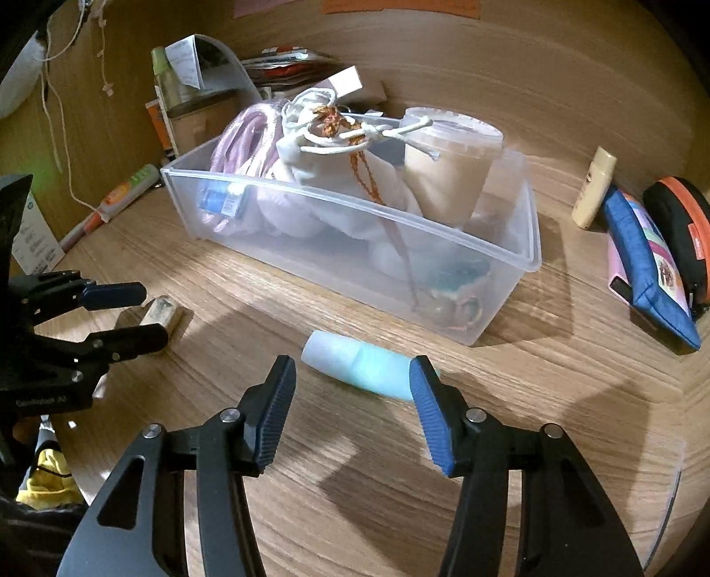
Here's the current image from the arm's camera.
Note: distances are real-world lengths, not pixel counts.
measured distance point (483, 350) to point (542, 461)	10.1 cm.
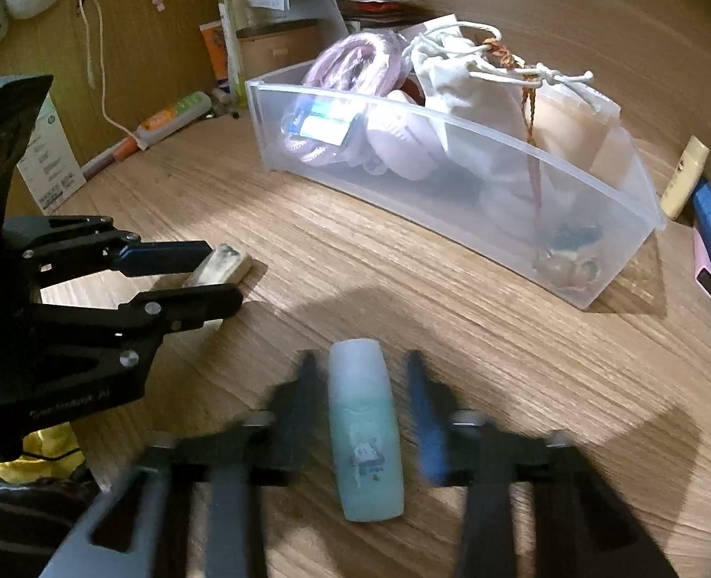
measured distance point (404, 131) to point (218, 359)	14.4 cm.
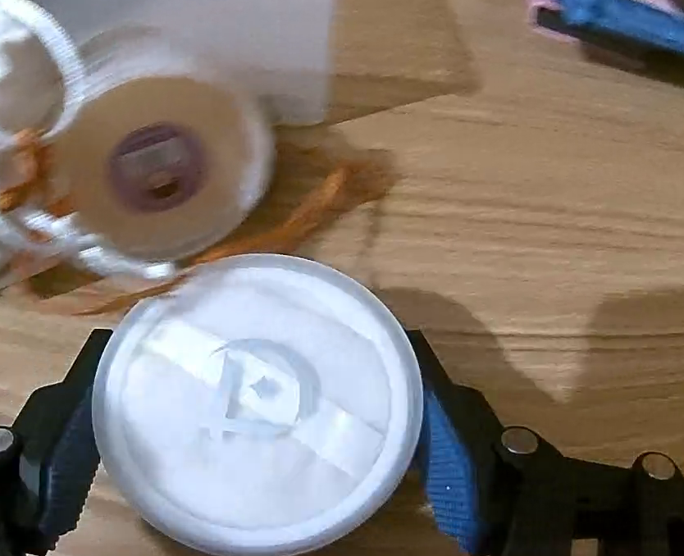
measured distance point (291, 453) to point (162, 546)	5.2 cm.
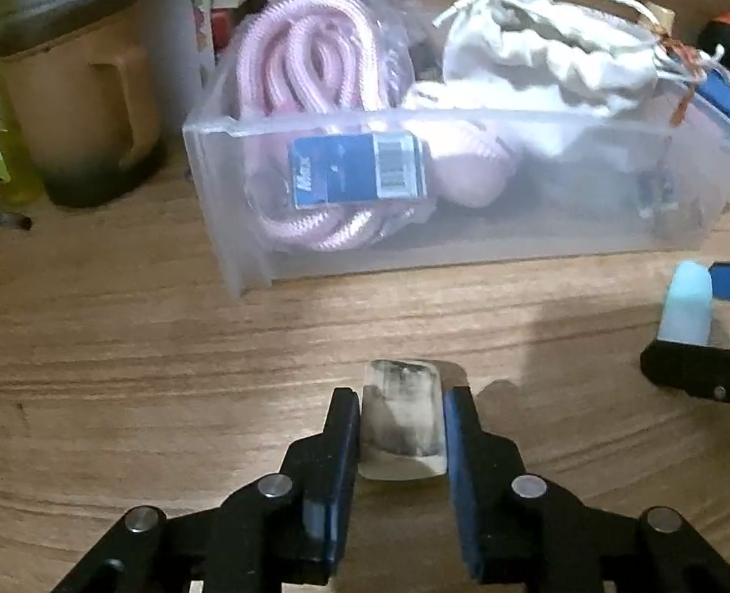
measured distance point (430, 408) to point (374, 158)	8.2 cm.
